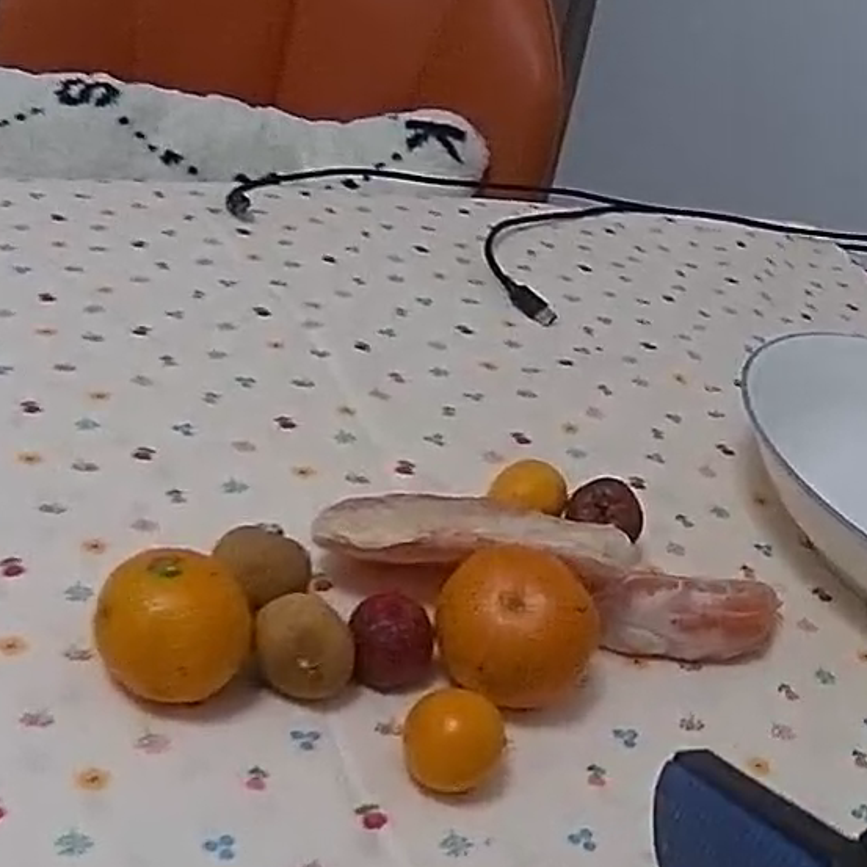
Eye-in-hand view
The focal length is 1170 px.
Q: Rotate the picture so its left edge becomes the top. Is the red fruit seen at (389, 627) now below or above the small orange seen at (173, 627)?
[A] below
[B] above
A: A
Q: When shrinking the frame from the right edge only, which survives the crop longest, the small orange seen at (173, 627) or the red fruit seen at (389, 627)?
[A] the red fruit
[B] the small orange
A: B
